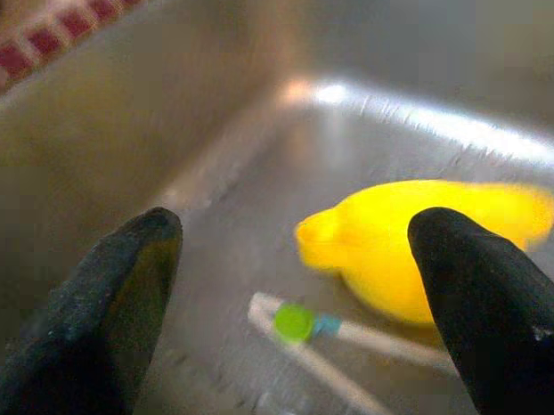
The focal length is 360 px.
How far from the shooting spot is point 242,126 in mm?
328

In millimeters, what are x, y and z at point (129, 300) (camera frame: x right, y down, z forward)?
(-27, 17, 65)

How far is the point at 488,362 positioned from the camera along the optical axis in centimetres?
6.8

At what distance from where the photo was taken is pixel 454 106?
27.7 cm

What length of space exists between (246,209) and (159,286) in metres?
0.232

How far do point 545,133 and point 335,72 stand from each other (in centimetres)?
16.6

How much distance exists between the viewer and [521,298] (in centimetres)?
6.1

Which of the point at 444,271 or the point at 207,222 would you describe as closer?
the point at 444,271

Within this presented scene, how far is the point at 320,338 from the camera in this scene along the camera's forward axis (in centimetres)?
23.1

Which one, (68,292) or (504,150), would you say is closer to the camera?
(68,292)

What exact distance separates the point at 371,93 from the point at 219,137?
0.140 metres

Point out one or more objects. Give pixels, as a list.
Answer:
- yellow sponge (383, 240)

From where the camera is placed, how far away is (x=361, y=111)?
0.327 metres

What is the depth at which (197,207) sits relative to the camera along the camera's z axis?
308mm

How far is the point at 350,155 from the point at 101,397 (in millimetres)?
295

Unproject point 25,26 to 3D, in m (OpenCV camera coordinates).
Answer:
(-0.139, -0.100, 0.195)

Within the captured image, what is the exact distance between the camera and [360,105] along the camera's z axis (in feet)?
1.066

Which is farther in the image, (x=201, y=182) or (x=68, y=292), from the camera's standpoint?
(x=201, y=182)
